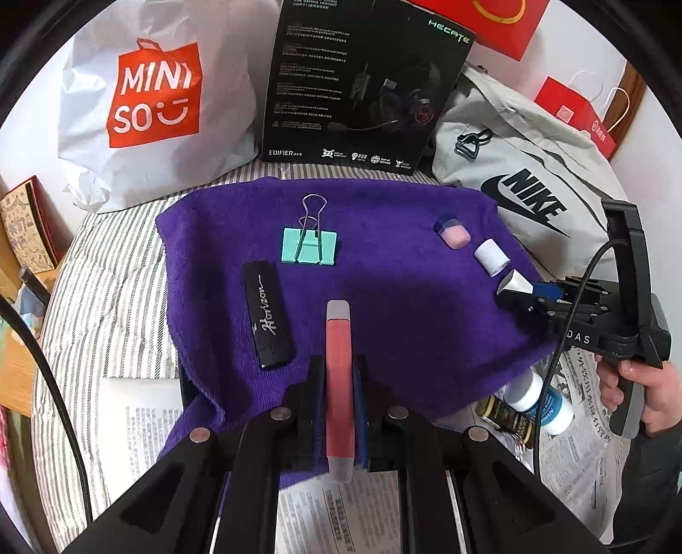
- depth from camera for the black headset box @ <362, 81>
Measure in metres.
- Estimated at 0.208 metres.
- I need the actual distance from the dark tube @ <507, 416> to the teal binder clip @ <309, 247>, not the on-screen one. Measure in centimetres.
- About 21.1 centimetres apart.
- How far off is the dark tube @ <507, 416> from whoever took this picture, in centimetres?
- About 16.1 centimetres.
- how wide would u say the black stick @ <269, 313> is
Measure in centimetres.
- About 2.5 centimetres.
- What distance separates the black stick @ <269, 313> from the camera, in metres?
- Roughly 0.164 metres.
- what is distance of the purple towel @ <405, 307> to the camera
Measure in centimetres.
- Roughly 20.3 centimetres from the viewpoint.
